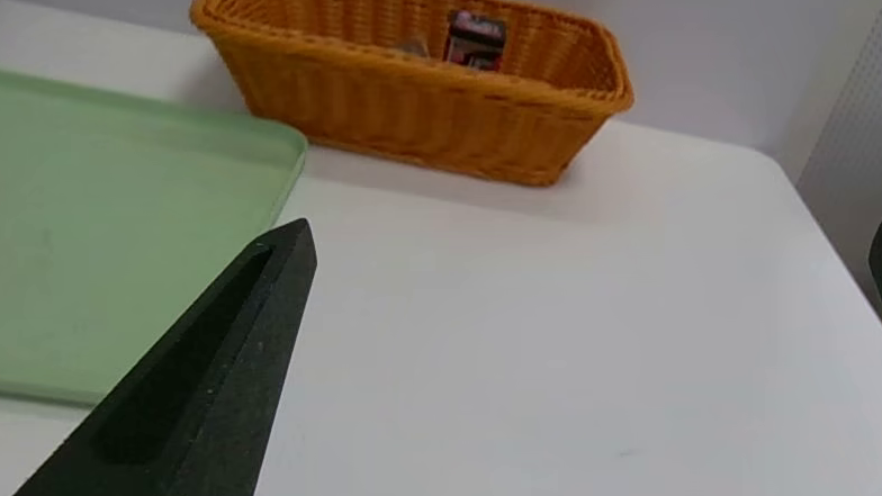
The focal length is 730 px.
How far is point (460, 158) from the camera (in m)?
0.526
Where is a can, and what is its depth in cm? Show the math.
Position in the image: (475, 39)
Opposite edges: (447, 33), (504, 49)
Apparent span = sqrt((504 - 447)^2 + (49 - 33)^2) = 59 px
True span: about 4.2 cm
Depth = focal length * true span / apparent span = 730 * 4.2 / 59 = 52.0 cm
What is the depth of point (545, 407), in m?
0.357
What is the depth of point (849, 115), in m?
1.436
